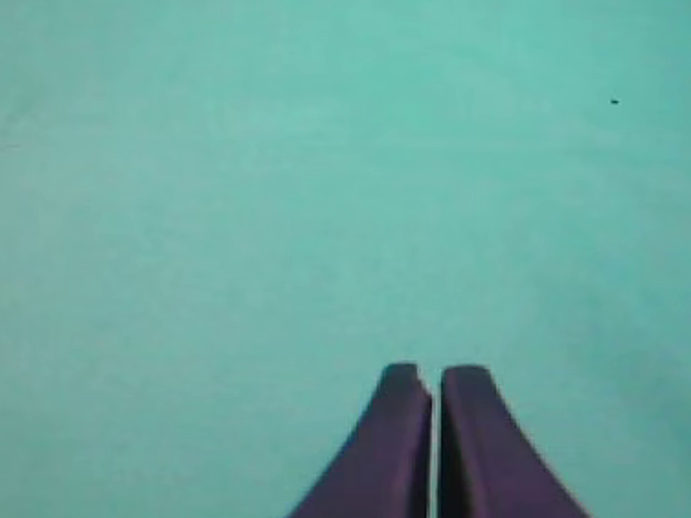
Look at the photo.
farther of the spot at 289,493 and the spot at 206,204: the spot at 206,204
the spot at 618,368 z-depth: 288 millimetres
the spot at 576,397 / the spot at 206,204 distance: 164 millimetres
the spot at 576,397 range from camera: 282 millimetres
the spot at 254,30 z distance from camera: 468 millimetres
